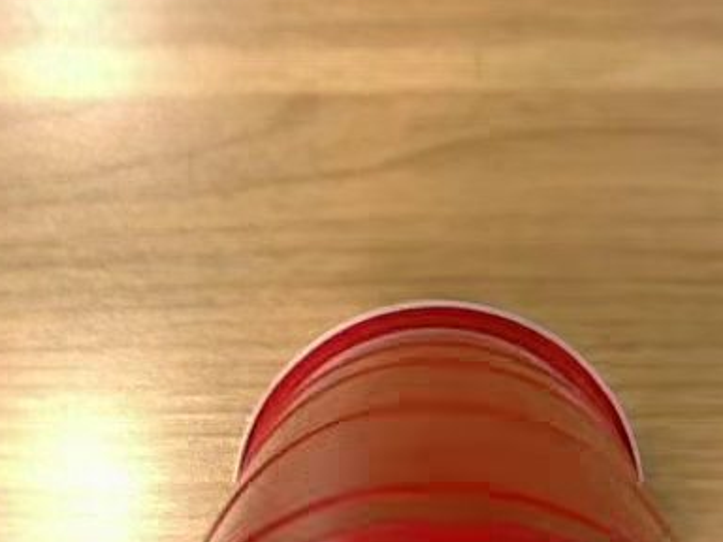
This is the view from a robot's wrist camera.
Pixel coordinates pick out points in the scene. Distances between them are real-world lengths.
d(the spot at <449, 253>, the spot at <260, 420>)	6.0 cm.
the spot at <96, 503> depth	17.8 cm.
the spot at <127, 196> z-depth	17.8 cm.
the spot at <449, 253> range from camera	17.1 cm.
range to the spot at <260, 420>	17.4 cm.
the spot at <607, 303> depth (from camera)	16.8 cm.
